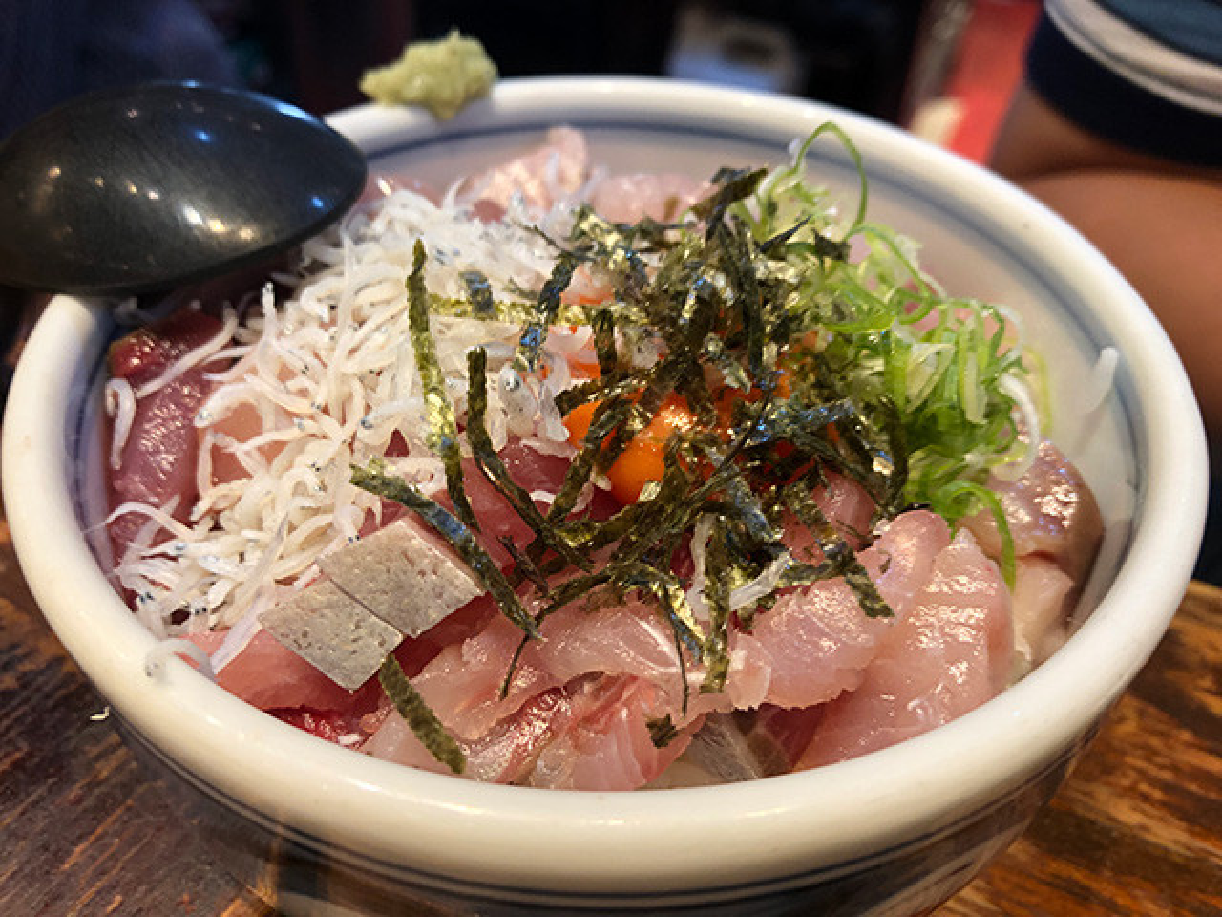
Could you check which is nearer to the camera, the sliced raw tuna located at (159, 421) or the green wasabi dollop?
the sliced raw tuna
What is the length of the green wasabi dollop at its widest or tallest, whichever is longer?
25 millimetres
